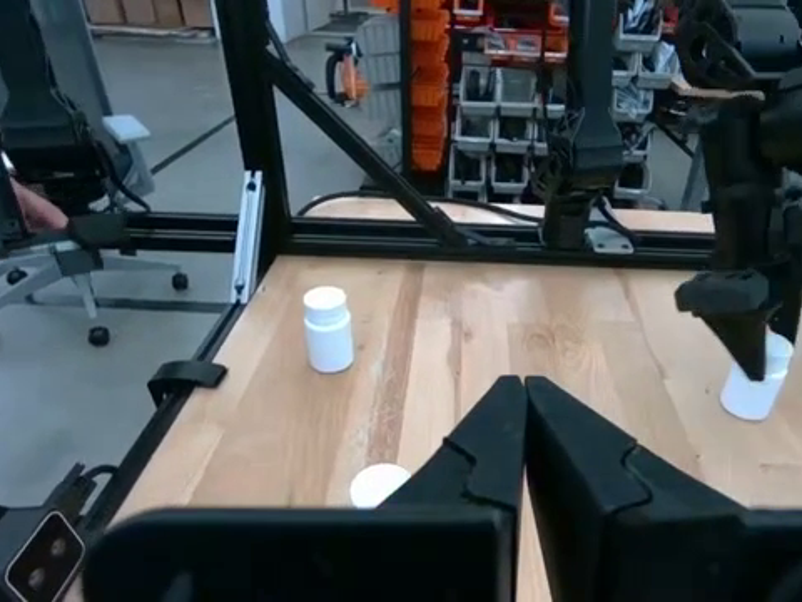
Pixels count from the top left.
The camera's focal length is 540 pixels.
The span of the bottle at <328, 325> along its longest direction is 7.6 cm.
For the bottle at <328, 325>, the width is 3.6 cm.
The distance from the camera to the bottle at <328, 325> is 46.2 cm.
